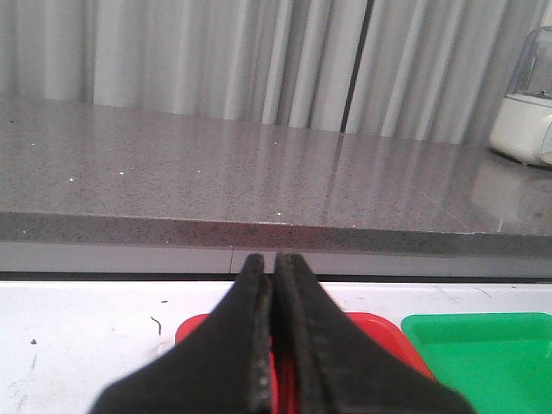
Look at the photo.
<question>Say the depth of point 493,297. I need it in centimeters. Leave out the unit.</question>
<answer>67.5</answer>
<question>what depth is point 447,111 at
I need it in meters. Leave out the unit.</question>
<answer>1.381</answer>
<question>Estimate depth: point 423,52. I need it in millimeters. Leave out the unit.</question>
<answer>1281</answer>
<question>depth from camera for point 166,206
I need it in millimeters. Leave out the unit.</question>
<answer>588</answer>
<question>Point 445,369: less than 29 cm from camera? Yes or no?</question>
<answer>no</answer>
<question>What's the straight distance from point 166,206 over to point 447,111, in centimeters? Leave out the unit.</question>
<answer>109.7</answer>
